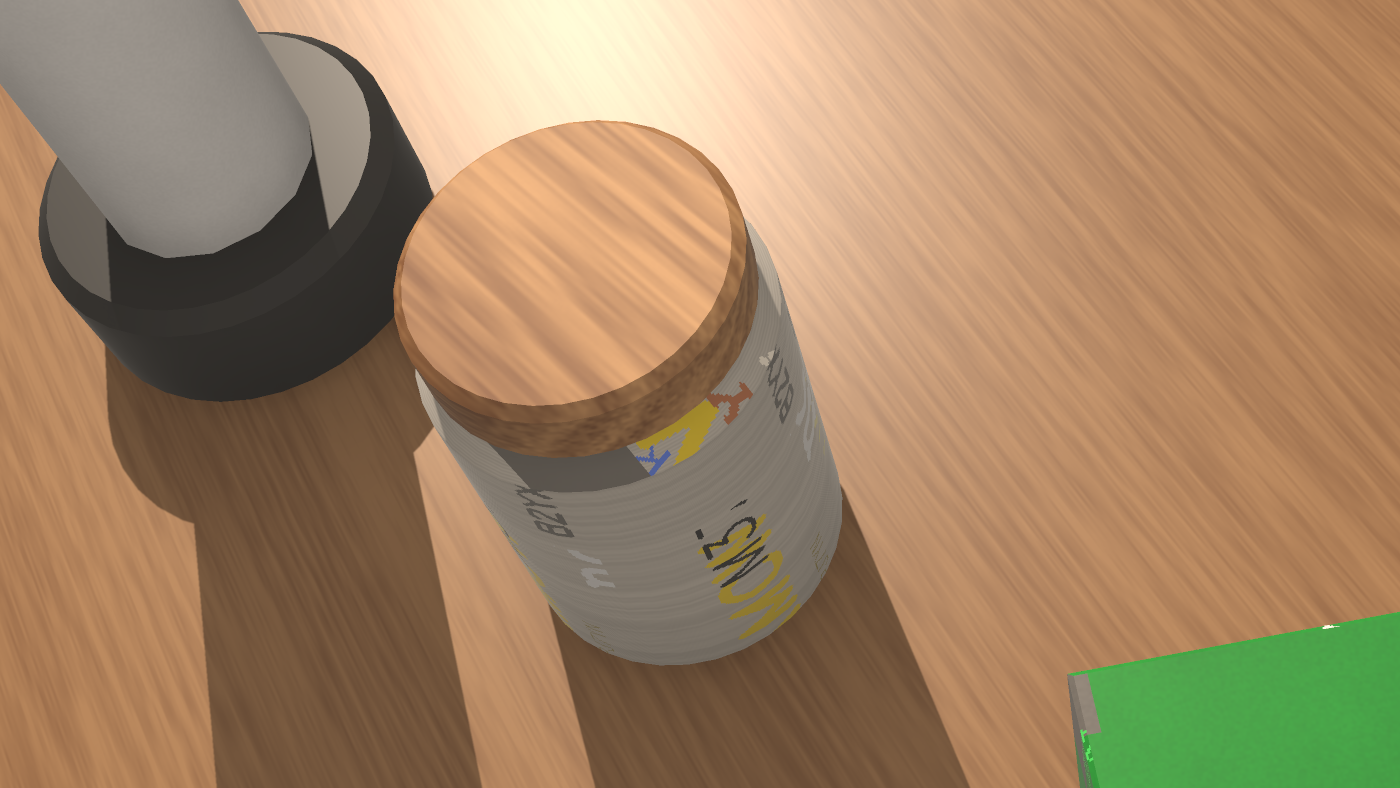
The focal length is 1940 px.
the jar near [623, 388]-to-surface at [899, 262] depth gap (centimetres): 11.9
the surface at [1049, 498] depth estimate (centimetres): 37.9
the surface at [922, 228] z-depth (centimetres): 41.8
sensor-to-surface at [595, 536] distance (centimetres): 32.4
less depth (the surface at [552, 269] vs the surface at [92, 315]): surface at [552, 269]
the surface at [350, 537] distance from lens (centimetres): 40.7
